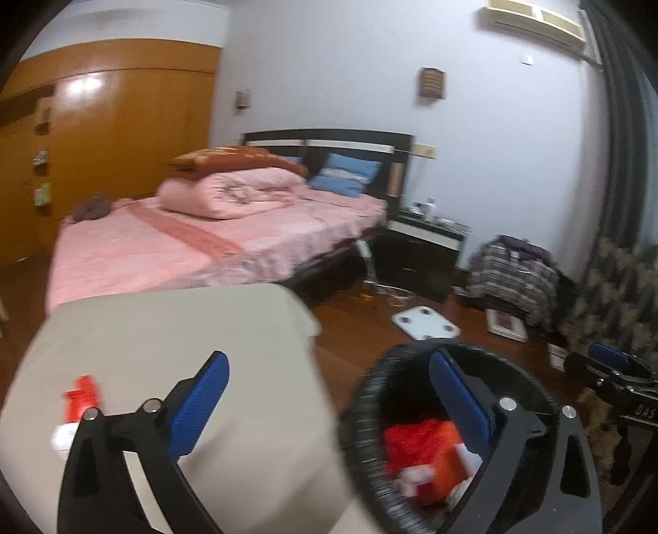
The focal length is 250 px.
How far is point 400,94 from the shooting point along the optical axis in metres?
1.462

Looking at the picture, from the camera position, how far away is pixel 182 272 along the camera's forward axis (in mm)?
671

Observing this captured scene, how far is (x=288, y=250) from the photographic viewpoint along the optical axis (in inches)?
41.12

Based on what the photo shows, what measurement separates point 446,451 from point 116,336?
57.3 centimetres

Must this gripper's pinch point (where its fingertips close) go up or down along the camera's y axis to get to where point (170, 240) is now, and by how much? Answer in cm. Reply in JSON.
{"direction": "up", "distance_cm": 18.7}

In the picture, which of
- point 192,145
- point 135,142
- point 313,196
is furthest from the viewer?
point 192,145

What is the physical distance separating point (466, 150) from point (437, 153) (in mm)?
219

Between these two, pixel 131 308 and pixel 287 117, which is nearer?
pixel 131 308

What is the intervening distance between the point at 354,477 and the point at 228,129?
3435 mm

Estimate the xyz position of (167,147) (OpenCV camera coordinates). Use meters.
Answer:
(-2.038, -1.682, 2.388)

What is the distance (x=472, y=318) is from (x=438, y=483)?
4.318 feet

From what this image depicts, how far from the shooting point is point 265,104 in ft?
7.105

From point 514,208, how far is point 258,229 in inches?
63.57

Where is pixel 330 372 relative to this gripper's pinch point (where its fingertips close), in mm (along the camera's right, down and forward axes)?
(9, 330, 821)

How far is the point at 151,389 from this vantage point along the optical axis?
244 mm

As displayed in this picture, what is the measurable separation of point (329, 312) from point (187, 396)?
49.28 inches

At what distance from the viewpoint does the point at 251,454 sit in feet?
0.672

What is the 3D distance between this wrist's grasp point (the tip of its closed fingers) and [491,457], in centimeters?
9.8

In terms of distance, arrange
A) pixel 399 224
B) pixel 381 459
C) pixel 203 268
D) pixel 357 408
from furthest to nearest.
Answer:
pixel 399 224
pixel 203 268
pixel 357 408
pixel 381 459

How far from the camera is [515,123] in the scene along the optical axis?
43.15 inches

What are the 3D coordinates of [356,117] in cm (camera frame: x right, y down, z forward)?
(22.3, -131.5, 172.6)

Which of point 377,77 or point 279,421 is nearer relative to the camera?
point 279,421

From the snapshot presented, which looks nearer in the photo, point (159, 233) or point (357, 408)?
point (357, 408)

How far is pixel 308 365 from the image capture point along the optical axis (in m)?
0.339

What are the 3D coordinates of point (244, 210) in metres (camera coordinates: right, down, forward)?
(-0.408, -0.340, 1.142)

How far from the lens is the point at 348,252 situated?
1417 millimetres

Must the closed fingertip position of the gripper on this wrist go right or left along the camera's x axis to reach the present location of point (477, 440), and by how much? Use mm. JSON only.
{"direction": "right", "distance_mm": 49}
